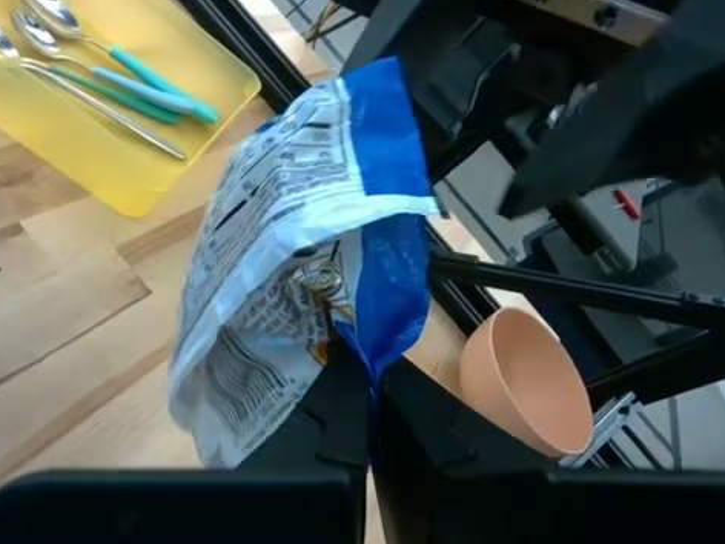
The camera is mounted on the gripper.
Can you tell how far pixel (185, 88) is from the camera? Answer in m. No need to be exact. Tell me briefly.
0.48 m from the camera.
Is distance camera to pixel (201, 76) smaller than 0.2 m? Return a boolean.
false
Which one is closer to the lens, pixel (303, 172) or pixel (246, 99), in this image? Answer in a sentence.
That would be pixel (303, 172).
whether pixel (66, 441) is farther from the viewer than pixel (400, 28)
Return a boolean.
true
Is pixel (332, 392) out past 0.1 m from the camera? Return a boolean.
false
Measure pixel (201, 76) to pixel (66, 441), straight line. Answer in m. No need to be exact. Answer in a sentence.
The distance is about 0.35 m.
